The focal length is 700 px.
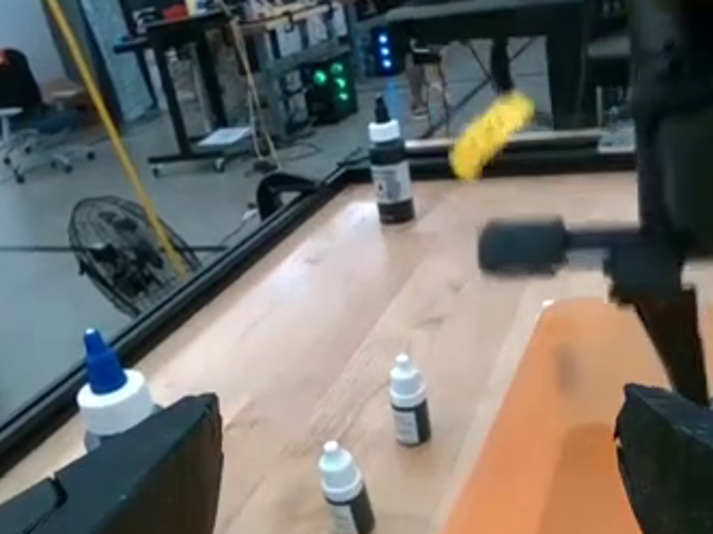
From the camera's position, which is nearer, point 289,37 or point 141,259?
point 141,259

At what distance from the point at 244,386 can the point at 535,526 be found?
21.3cm

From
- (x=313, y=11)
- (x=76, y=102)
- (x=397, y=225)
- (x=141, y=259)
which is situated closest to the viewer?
(x=397, y=225)

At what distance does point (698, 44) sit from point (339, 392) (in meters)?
0.276

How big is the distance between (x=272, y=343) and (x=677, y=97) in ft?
1.082

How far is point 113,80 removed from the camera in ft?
16.096

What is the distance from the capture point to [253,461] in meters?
0.372

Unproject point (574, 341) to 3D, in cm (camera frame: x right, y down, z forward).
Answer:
(10.7, 3.7, 34.4)

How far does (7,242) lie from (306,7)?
2.159m

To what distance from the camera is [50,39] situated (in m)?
5.486

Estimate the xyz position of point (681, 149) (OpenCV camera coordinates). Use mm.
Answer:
(98, -35, 211)

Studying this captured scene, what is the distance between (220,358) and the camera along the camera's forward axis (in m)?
0.485

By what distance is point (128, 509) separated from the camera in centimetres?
7.1

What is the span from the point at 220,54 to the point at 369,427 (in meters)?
4.617

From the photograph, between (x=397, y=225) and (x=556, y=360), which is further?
(x=397, y=225)

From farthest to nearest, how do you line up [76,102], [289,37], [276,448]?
[76,102] > [289,37] > [276,448]

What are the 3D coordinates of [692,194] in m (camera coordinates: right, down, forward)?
(0.101, -0.022, 0.211)

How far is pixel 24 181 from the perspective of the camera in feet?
16.584

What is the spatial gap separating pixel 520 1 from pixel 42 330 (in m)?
2.194

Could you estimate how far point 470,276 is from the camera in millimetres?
538

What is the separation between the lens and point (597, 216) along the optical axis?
0.603 m

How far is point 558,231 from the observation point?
0.923ft
